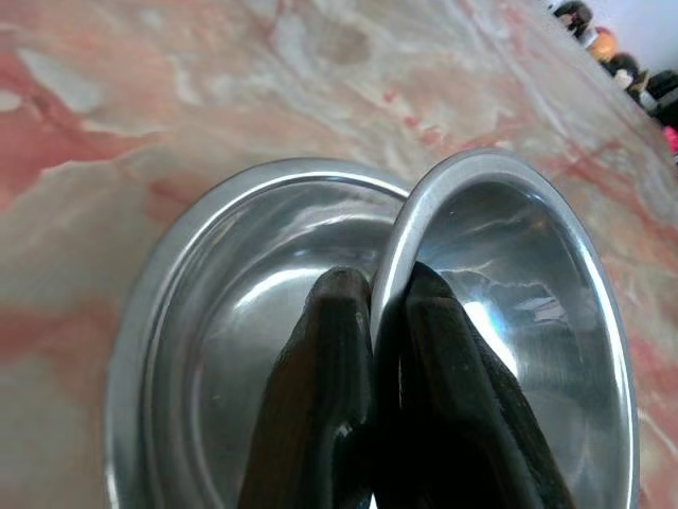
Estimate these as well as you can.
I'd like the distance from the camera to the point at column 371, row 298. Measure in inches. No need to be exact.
Somewhere near 3 inches.

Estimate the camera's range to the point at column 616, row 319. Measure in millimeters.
It's about 140 millimeters away.

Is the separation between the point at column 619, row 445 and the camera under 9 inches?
Yes.

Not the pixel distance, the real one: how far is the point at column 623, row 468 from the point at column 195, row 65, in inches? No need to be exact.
9 inches

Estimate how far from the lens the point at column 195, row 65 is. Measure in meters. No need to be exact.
Approximately 0.21 meters.

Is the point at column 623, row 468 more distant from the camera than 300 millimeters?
No.

